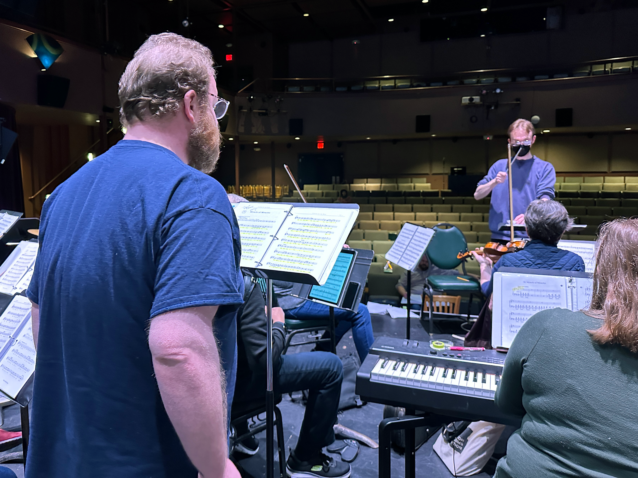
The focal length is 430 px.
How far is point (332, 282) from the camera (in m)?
2.320
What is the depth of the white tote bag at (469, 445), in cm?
196.2
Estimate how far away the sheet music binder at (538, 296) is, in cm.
147.2
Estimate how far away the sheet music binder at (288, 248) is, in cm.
132.4
